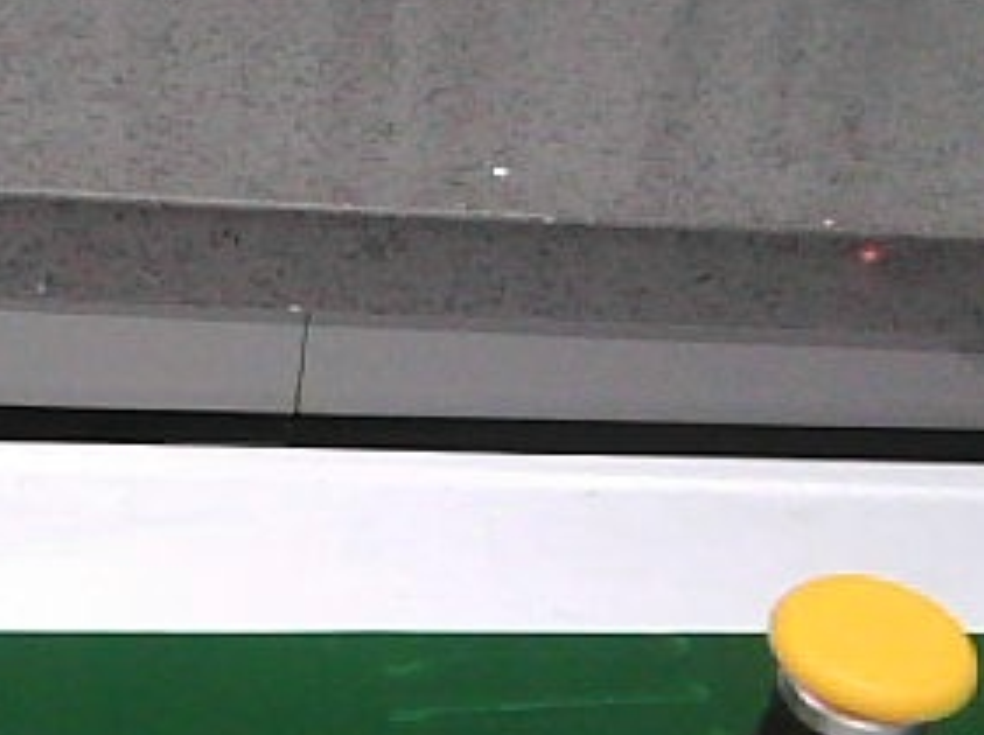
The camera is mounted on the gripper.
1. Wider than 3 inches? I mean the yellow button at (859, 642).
no
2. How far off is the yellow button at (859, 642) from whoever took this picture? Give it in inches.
12.7 inches
